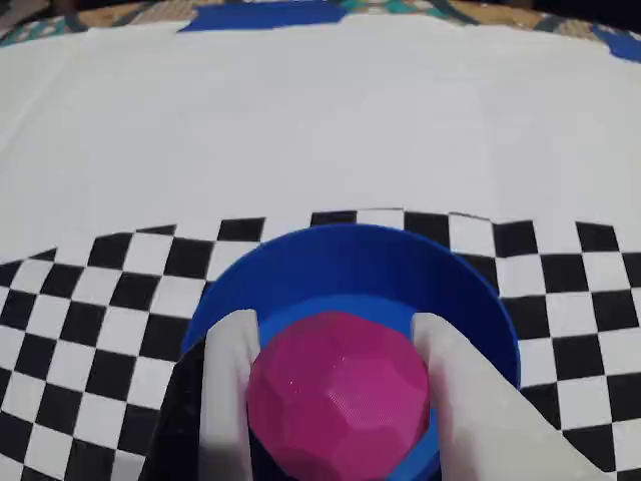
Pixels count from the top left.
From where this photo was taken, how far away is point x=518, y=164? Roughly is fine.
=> 26 cm
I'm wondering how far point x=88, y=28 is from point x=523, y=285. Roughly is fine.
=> 39 cm
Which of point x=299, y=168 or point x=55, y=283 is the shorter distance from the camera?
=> Point x=55, y=283
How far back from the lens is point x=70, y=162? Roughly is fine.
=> 27 cm
